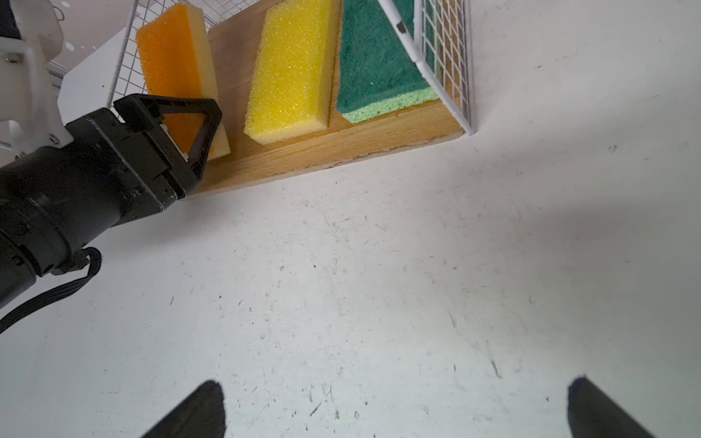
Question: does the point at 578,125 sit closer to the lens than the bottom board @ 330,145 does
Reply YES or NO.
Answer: YES

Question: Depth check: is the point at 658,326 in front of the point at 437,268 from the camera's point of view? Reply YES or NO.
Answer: YES

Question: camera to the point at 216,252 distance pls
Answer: 33.0 centimetres

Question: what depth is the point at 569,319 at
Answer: 16.1 centimetres

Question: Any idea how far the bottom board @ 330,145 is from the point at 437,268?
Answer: 11.5 centimetres

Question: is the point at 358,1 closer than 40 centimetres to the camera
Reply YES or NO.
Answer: YES

